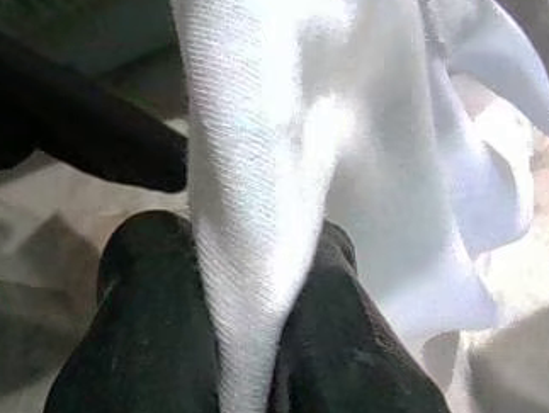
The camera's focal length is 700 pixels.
Along the camera's viewing axis, the spot at pixel (254, 384) is 3 in out.
The spot at pixel (7, 316) lies at roughly 36 in from the camera.
Measured point to point, the spot at pixel (7, 316) and the spot at pixel (254, 384) are 37 in apart.
The spot at pixel (203, 82) and the spot at pixel (68, 245) sit about 36 in from each other.
The image puts the spot at pixel (359, 94) at a depth of 4 in.
